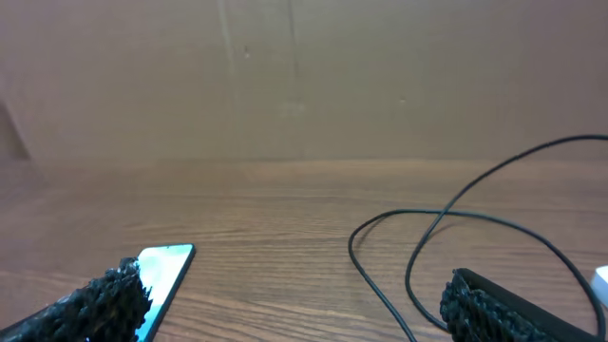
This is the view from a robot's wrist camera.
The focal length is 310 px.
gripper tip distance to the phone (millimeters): 356
